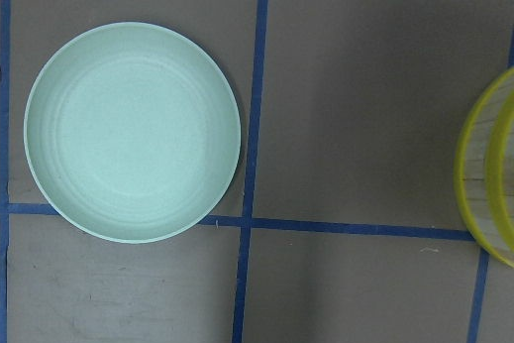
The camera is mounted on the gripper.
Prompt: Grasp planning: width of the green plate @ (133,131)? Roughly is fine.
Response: 201 millimeters.

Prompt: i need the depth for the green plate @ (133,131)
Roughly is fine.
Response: 443 millimeters.

